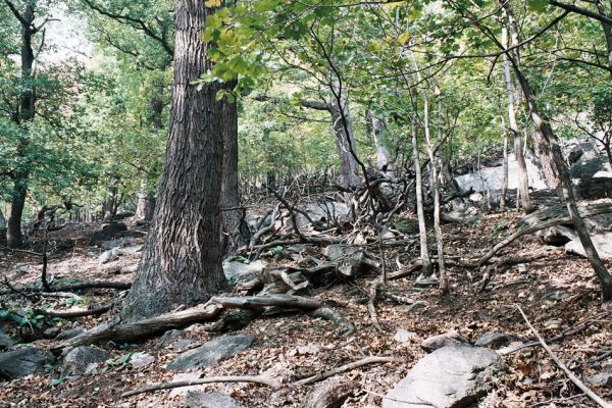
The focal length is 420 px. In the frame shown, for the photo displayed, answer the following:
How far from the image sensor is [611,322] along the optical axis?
2.72 m

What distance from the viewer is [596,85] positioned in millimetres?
8367

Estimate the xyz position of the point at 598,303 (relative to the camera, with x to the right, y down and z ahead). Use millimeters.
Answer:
(2172, 739, 3104)

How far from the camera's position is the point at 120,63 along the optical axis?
16750mm

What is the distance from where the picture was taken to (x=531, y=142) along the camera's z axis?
46.5ft

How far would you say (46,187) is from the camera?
1440cm

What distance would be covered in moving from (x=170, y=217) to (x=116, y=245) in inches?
369

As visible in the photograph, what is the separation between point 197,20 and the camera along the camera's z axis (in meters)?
5.19

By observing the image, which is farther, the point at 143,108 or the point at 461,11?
the point at 143,108

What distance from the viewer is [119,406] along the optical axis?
3021 mm

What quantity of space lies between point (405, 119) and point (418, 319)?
2.14 metres

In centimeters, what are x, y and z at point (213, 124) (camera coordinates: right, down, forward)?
(-114, -98, 516)

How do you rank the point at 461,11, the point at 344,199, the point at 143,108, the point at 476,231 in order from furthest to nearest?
the point at 143,108, the point at 344,199, the point at 476,231, the point at 461,11

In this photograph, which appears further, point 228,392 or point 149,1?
point 149,1

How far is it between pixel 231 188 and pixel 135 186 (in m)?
8.31

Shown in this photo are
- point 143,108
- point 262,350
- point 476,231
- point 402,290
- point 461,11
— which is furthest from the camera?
point 143,108

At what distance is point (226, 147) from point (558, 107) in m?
7.23

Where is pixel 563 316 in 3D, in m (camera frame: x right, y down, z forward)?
(1.92, 0.84, 3.11)

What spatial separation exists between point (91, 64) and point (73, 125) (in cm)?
1475

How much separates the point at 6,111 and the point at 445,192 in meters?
12.9

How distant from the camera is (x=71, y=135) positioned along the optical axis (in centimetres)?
1328

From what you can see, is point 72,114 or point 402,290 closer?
point 402,290

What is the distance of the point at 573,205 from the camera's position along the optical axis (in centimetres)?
306
